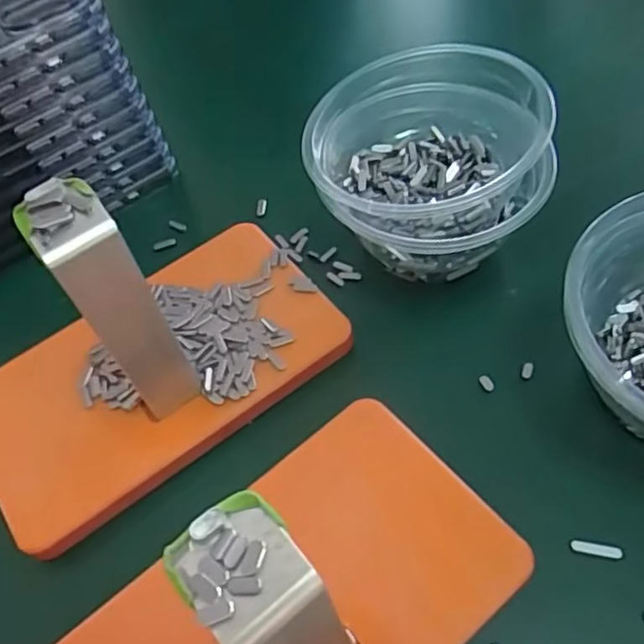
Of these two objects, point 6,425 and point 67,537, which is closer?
point 67,537

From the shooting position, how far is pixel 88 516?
283mm

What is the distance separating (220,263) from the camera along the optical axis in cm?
35.2

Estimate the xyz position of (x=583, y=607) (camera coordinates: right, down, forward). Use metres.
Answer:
(0.099, 0.108, 0.252)

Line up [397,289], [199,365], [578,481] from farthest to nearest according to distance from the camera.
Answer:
[397,289]
[199,365]
[578,481]

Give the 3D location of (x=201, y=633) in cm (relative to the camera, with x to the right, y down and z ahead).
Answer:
(-4.5, 11.7, 24.9)

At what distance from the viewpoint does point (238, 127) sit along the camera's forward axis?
688 millimetres

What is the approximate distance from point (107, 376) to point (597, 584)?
0.750 feet

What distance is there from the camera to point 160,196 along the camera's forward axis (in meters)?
0.411

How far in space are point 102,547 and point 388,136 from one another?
24.6 centimetres

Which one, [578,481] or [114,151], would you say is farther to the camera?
[114,151]

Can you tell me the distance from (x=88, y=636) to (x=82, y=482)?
2.49 inches

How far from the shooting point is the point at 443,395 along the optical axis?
31.0 cm

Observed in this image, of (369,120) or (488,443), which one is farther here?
(369,120)

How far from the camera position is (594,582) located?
256 mm

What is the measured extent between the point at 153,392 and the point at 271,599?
0.159m

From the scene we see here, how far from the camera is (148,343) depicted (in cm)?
27.1

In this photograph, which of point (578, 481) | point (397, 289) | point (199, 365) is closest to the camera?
point (578, 481)

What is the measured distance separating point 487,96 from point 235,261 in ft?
0.503

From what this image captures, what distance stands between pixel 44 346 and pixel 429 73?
0.239m

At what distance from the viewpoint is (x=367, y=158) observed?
347mm

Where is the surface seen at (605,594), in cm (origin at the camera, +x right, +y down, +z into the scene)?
(10.8, 10.4, 25.3)

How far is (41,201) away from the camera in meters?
0.221
